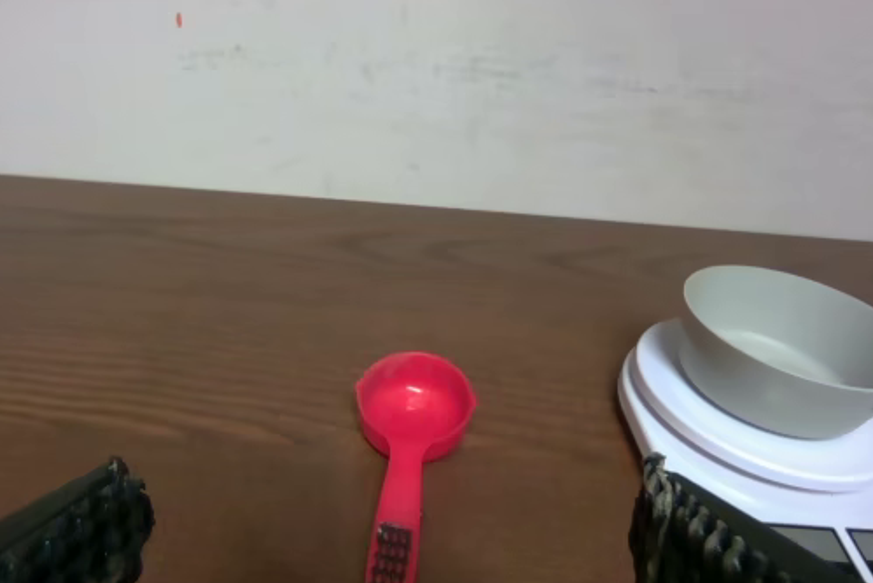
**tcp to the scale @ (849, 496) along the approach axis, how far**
Around 14.2 cm.

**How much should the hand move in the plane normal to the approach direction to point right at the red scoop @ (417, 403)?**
Right 1.3 cm, then down 12.8 cm.

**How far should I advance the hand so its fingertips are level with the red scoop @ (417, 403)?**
Around 20.4 cm.

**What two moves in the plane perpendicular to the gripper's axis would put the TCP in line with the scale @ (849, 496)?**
Right 23.0 cm, then down 14.1 cm.

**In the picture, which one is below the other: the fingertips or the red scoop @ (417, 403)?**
The fingertips.

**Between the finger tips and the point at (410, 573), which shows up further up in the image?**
The finger tips.

